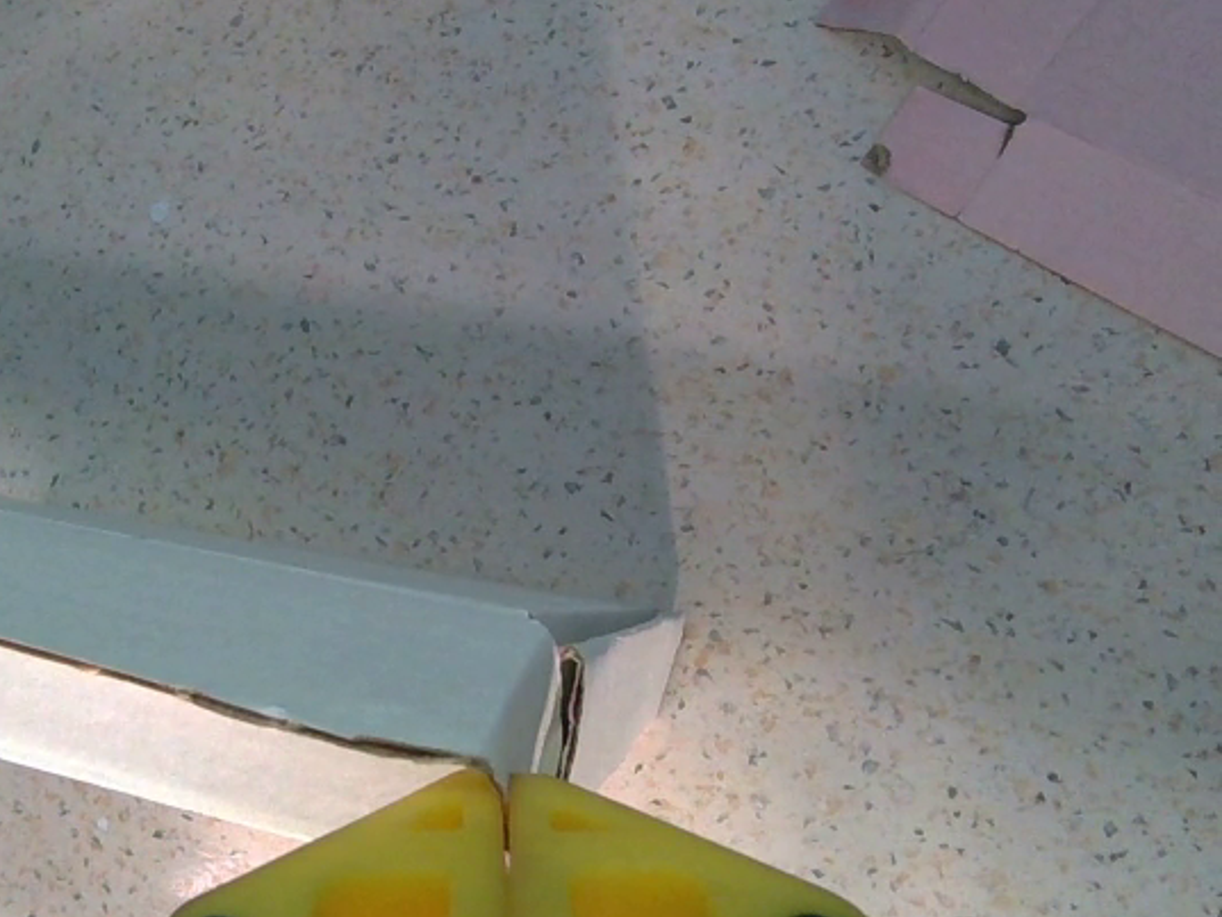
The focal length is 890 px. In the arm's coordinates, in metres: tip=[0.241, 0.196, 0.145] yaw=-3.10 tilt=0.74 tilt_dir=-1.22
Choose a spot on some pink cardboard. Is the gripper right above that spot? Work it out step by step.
Pink cardboard: pixel (1102, 187)
Spot straight below the gripper: (651, 754)
Error right in the image ≈ 0.114 m
Error up in the image ≈ 0.130 m
Image right, in the arm's axes = (cos(yaw), sin(yaw)) = (cos(-3.10), sin(-3.10)) = (-0.999, -0.042)
Image up, in the arm's axes = (-sin(yaw), cos(yaw)) = (0.042, -0.999)
Move = error right × image right + error up × image up = 0.114 × (-0.999, -0.042) + 0.130 × (0.042, -0.999) = (-0.108, -0.135) m
Goal = tip + move = (0.241, 0.196) + (-0.108, -0.135) = (0.133, 0.061) m
Distance to move = √((-0.108)² + (-0.135)²) = 0.173 m
Lined up (within 0.02 m)? 0.173 ≥ 0.02, so no
